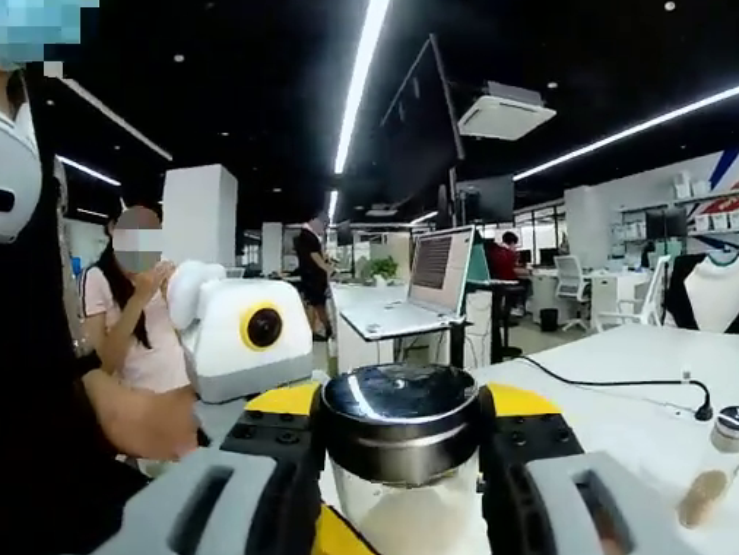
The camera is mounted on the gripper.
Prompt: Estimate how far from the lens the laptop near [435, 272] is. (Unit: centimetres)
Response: 90.8 cm

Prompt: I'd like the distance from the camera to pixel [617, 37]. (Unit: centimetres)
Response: 136.5 cm

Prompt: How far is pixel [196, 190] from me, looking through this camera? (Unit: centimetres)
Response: 442.5 cm

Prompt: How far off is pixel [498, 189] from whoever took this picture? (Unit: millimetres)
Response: 1927 mm

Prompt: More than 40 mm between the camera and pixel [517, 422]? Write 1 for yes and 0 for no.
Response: 1

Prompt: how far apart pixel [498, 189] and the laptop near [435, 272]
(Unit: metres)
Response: 1.363 m

